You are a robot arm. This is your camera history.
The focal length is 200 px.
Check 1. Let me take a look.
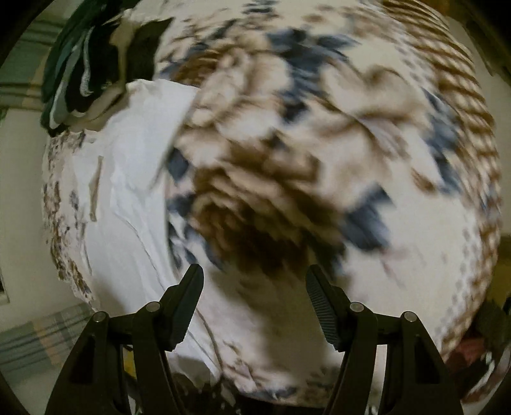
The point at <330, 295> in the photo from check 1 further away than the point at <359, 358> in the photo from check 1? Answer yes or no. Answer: Yes
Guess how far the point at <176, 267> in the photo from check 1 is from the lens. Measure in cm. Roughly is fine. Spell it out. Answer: Twenty-five centimetres
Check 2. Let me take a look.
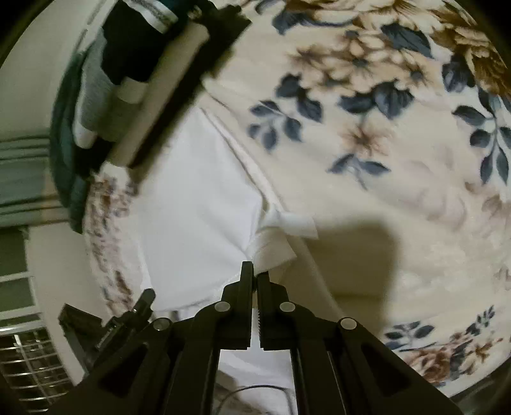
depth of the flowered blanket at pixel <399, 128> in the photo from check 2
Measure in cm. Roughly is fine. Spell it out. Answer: Eleven centimetres
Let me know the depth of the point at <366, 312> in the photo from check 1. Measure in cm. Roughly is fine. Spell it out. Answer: Seven centimetres
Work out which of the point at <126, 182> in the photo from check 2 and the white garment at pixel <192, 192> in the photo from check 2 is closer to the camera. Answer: The white garment at pixel <192, 192> in the photo from check 2
